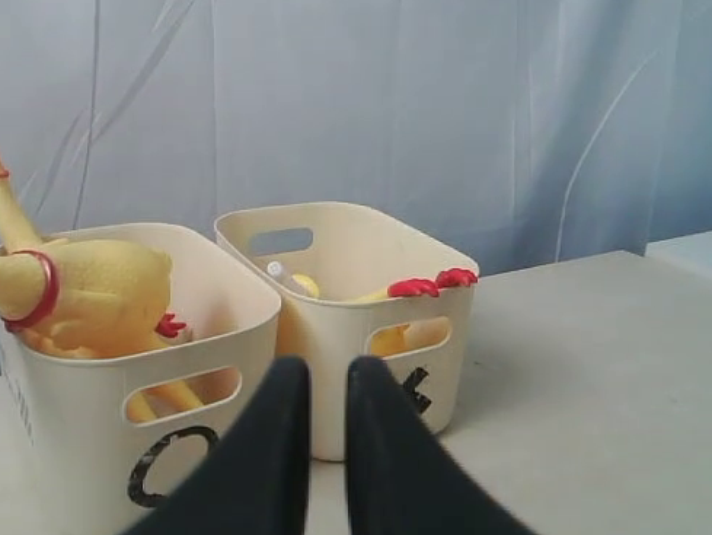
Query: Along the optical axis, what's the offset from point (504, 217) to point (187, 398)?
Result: -24.0 inches
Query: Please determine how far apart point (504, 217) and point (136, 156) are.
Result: 22.4 inches
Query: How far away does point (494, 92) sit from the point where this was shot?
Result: 40.7 inches
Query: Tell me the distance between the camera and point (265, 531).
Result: 2.8 inches
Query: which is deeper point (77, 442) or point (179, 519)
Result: point (77, 442)
